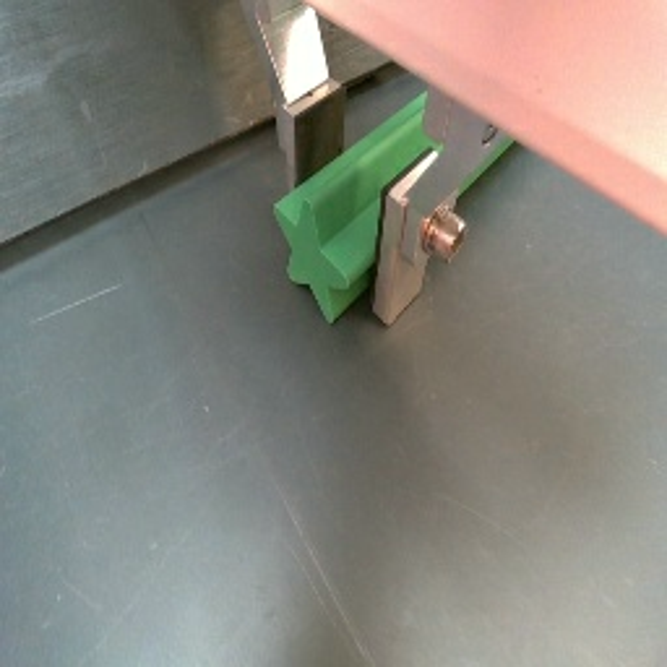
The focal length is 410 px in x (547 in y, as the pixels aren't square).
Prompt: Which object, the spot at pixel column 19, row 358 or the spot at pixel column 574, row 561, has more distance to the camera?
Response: Farther: the spot at pixel column 19, row 358

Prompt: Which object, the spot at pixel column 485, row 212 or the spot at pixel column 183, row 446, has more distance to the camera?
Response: Farther: the spot at pixel column 485, row 212

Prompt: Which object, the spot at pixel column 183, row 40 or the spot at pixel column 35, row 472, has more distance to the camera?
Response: Farther: the spot at pixel column 183, row 40

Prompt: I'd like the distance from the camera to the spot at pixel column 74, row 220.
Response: I'd estimate 6.3 inches.

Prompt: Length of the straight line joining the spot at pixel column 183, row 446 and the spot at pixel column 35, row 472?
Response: About 1.6 inches, straight-line.

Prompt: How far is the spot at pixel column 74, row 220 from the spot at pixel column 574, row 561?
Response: It comes to 7.5 inches.

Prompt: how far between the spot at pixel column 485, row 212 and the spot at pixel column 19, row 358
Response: About 6.9 inches.

